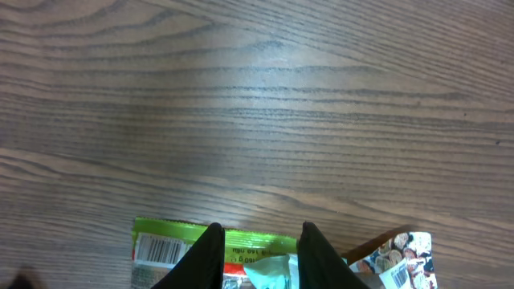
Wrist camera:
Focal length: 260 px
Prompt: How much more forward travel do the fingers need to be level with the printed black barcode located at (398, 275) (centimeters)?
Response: About 9.6cm.

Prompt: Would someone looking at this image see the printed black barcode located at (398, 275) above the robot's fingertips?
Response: No.

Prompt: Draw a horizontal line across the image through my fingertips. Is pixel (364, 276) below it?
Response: Yes.

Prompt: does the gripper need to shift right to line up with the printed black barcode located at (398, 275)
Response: Yes.

